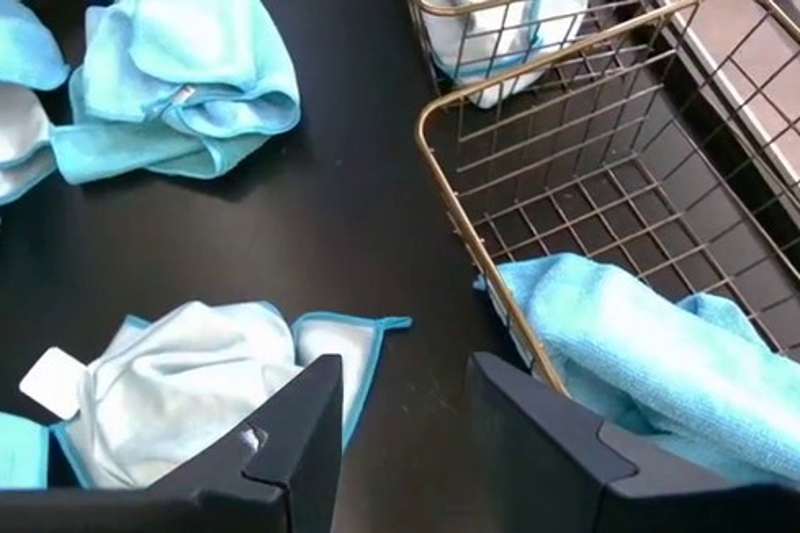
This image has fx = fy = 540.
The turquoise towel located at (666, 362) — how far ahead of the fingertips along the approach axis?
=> Approximately 139 millimetres
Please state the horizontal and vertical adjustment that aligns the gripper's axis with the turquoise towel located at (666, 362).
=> 138 millimetres right and 70 millimetres down
